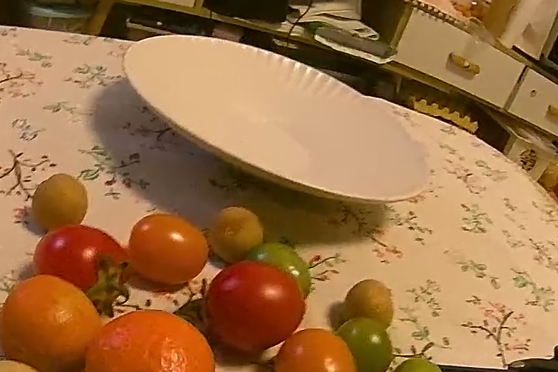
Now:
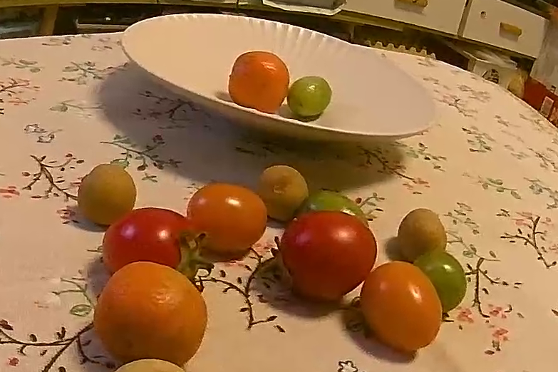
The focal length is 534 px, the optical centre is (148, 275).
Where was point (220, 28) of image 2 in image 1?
[236, 58]
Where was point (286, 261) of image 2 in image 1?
[208, 305]
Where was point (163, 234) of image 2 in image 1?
[88, 254]
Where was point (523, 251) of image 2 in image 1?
[482, 344]
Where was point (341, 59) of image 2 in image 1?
[348, 112]
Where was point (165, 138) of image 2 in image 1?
[143, 158]
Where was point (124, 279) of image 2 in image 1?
[27, 288]
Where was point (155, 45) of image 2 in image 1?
[161, 64]
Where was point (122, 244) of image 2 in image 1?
[50, 255]
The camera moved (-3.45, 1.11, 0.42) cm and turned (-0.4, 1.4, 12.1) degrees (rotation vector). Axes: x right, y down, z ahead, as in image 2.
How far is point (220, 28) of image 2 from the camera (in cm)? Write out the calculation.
Match in image 1: (236, 58)
Lens distortion: too large to triangulate
Depth by eye ~ 38.1 cm
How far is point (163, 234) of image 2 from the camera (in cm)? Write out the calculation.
Match in image 1: (88, 254)
Lens distortion: small
With the camera's turn undone = (88, 254) rotated by (0.4, -1.4, -12.1) degrees = (71, 265)
Disparity in x = 71 - 163 = -92 px
Pixels from centre = 71 - 148 = -77 px
Depth = (focal length * move right - pixels from centre * move ahead) / disparity = (534 * (-3.45) - (-77) * 0.42) / (-92) = (-1842.3 - (-32.34)) / (-92) = -1809.96 / (-92) = 19.7 cm
